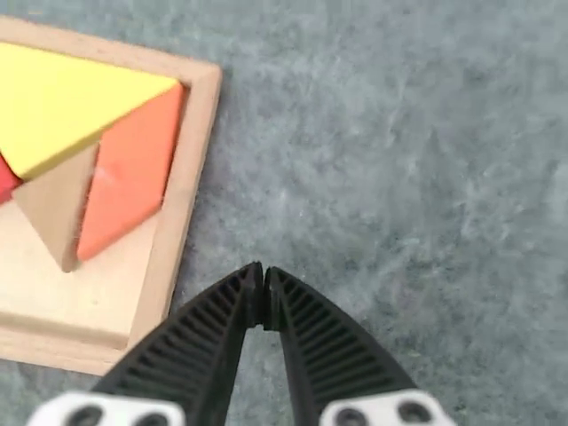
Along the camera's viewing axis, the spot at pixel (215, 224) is 16.4 cm out.
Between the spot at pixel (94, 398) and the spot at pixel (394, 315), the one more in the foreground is the spot at pixel (94, 398).
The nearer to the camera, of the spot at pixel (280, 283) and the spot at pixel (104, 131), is the spot at pixel (280, 283).
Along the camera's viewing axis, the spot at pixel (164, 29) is 17.5 cm out.
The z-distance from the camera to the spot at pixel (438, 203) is 17.4 cm.
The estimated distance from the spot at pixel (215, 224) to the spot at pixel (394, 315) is 8.2 cm.
